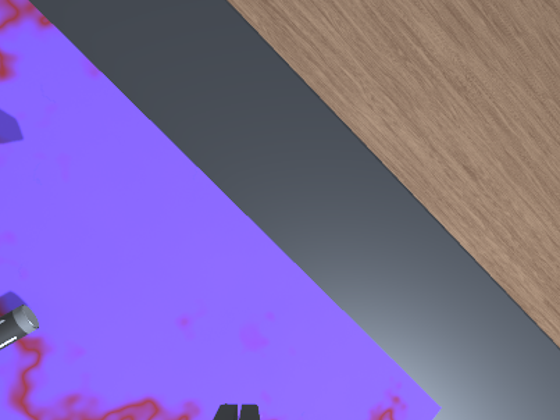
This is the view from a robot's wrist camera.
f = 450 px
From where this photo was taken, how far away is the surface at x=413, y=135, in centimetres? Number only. 113.5
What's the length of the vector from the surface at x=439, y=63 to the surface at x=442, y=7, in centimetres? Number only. 14.0
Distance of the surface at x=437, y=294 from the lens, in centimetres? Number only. 22.4
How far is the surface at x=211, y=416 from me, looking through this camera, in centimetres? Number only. 19.2
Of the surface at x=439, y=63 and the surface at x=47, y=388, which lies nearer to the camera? surface at x=47, y=388
